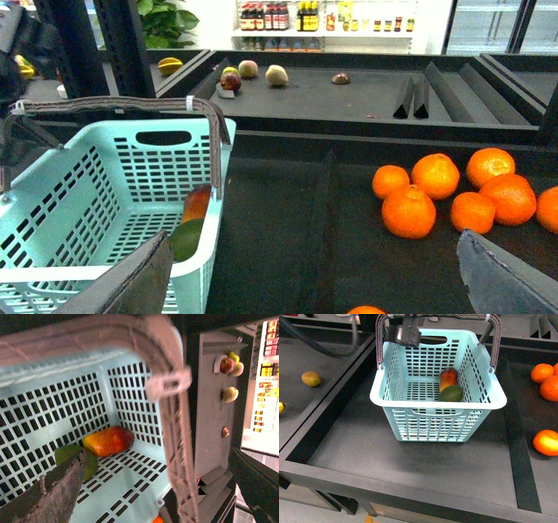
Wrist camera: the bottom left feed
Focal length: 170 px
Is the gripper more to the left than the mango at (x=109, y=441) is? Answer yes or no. No
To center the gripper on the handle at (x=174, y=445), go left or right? Right
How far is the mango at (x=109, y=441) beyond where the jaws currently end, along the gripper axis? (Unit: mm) 222 mm
